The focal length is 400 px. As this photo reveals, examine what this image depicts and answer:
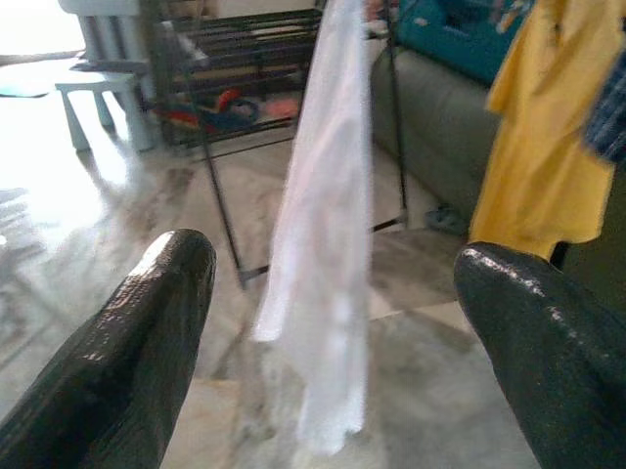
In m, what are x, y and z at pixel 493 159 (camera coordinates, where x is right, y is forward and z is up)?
(0.349, 0.776, 0.146)

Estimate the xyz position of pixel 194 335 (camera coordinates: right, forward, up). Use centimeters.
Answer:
(-2.6, 8.5, -2.2)

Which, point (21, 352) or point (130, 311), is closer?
point (130, 311)

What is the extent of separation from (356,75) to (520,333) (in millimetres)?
436

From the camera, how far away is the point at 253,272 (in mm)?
1035

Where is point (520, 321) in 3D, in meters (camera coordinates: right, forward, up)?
(0.039, 0.075, -0.017)

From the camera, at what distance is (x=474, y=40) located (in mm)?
1003

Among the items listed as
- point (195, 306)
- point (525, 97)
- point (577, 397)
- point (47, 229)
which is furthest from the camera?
point (47, 229)

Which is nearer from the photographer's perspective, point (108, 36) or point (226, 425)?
point (226, 425)

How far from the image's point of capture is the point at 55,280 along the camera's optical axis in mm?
1038

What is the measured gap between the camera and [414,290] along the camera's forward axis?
1.048 meters

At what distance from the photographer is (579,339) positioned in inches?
2.42

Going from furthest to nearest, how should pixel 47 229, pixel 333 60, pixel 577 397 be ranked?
pixel 47 229 > pixel 333 60 > pixel 577 397

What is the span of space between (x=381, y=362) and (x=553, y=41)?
0.692 metres

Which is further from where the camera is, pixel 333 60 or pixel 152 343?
pixel 333 60

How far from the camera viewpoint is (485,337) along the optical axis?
89 mm

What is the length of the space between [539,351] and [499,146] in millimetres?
795

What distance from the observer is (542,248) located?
59.8 cm

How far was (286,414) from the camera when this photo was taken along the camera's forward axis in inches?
31.83

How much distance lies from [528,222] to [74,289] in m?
1.039

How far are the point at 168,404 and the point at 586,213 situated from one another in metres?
0.595

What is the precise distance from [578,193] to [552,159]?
6.6cm

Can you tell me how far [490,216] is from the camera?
0.773 m
